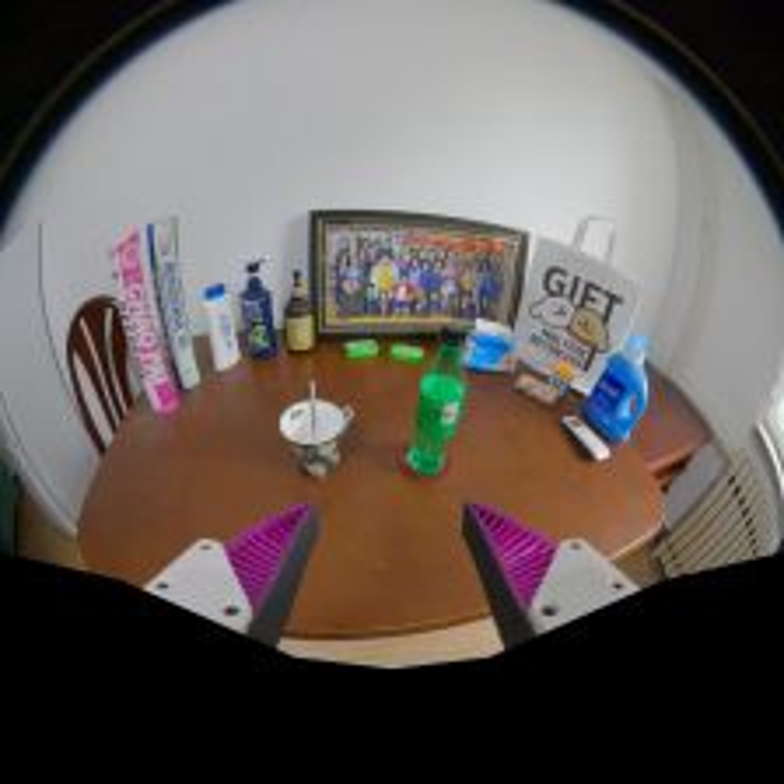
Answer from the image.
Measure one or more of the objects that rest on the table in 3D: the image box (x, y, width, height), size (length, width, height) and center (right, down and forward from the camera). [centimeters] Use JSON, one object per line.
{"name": "patterned mug", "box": [280, 399, 74, 81], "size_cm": [10.1, 9.5, 9.1], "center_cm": [-12.0, 7.9, 46.2]}

